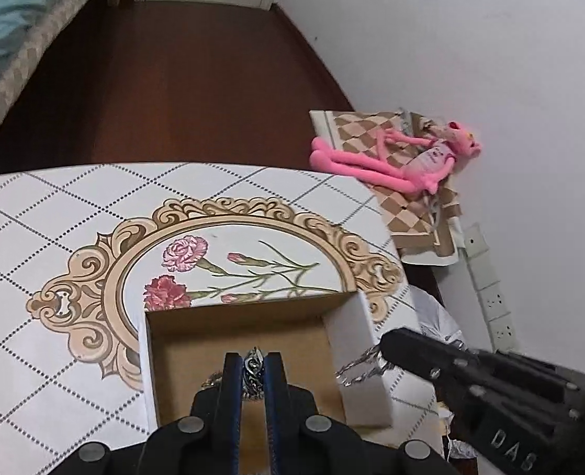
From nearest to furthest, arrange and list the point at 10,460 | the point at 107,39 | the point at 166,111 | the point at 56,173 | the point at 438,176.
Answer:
the point at 10,460
the point at 56,173
the point at 438,176
the point at 166,111
the point at 107,39

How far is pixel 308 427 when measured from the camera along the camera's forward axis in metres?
0.073

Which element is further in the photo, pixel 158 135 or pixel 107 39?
pixel 107 39

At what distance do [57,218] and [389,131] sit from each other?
876 millimetres

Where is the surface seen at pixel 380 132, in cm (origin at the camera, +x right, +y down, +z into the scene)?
(27.0, -32.1, 91.3)

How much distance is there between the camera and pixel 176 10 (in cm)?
155.5

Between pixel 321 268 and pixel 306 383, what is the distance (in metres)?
0.126

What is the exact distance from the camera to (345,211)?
0.409 m

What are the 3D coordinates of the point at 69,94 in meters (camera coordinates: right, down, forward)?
(-0.810, -0.584, 0.920)

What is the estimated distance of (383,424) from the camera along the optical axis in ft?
0.726

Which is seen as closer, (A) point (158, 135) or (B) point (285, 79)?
(A) point (158, 135)

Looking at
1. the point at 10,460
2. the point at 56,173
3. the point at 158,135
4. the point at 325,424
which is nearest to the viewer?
the point at 325,424

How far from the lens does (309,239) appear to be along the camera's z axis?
1.193ft

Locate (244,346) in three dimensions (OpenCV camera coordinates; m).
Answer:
(-0.042, 0.096, 0.272)

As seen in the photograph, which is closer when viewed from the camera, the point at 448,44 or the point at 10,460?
the point at 10,460

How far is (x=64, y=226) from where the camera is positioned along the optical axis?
26.4 cm

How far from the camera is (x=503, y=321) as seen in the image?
0.699 metres

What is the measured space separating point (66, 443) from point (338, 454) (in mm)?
248

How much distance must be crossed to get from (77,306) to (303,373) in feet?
0.715

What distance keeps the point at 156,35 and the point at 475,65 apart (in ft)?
4.699

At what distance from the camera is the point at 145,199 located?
0.314 metres

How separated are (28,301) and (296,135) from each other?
3.629 ft

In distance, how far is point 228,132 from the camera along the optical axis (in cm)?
107.2
